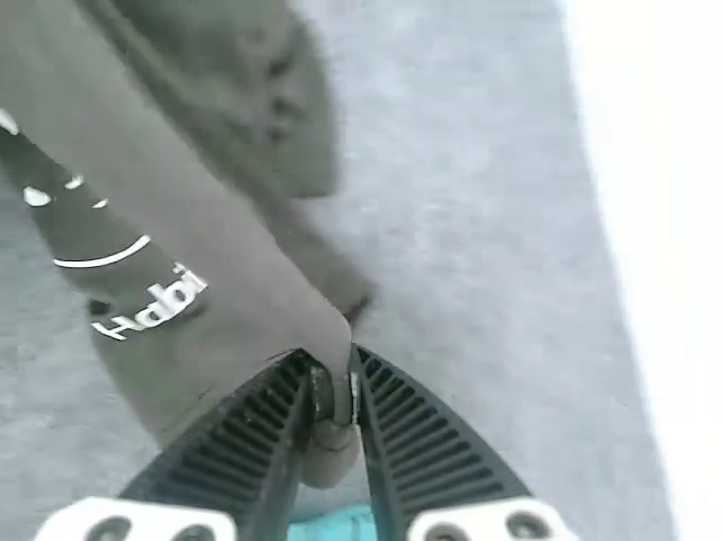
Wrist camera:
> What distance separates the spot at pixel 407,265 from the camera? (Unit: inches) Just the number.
13.2
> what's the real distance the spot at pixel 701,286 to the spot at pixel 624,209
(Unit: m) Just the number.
0.083
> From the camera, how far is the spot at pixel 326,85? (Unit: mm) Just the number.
288
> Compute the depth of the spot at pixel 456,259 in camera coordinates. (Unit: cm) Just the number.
35.0
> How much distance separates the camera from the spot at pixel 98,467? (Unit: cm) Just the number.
26.7
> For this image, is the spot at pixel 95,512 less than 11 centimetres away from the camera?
yes
